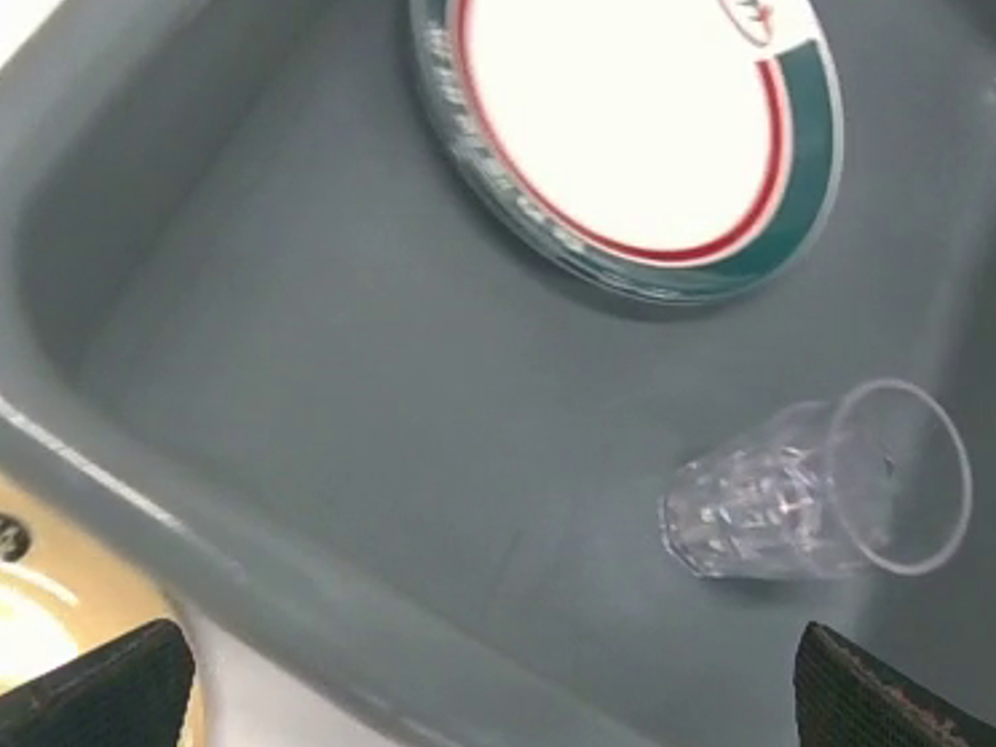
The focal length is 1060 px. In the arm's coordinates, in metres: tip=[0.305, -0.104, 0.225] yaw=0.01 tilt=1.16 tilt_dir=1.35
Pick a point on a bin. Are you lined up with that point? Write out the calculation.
Bin: pixel (207, 488)
Spot straight below the gripper: (335, 673)
Offset right in the image ≈ -0.027 m
Offset up in the image ≈ 0.034 m
Image right, in the arm's axes = (cos(yaw), sin(yaw)) = (cos(0.01), sin(0.01)) = (1.000, 0.010)
Image up, in the arm's axes = (-sin(yaw), cos(yaw)) = (-0.010, 1.000)
Move = offset right × image right + offset up × image up = -0.027 × (1.000, 0.010) + 0.034 × (-0.010, 1.000) = (-0.027, 0.034) m
Goal = tip + move = (0.305, -0.104) + (-0.027, 0.034) = (0.278, -0.070) m
Distance to move = √((-0.027)² + 0.034²) = 0.043 m
Lined up (within 0.02 m)? 0.043 ≥ 0.02, so no
